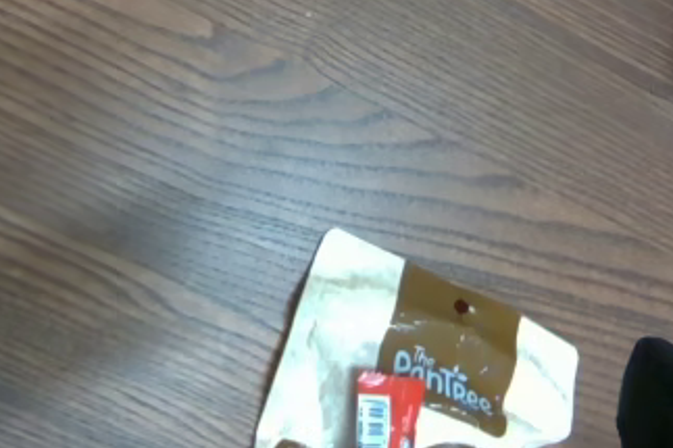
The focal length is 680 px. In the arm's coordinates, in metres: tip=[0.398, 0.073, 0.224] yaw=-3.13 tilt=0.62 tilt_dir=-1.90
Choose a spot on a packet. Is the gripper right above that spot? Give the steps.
Packet: pixel (386, 319)
Going straight down, the gripper lands at: (136, 267)
Gap right in the picture ≈ 0.119 m
Gap up in the picture ≈ -0.024 m
Picture right, in the arm's axes = (cos(yaw), sin(yaw)) = (cos(-3.13), sin(-3.13)) = (-1.000, -0.012)
Picture up, in the arm's axes = (-sin(yaw), cos(yaw)) = (0.012, -1.000)
Move = gap right × picture right + gap up × picture up = 0.119 × (-1.000, -0.012) + (-0.024) × (0.012, -1.000) = (-0.119, 0.023) m
New position = tip + move = (0.398, 0.073) + (-0.119, 0.023) = (0.279, 0.096) m
Distance to move = √((-0.119)² + 0.023²) = 0.121 m
Lined up (within 0.02 m)? 0.121 ≥ 0.02, so no
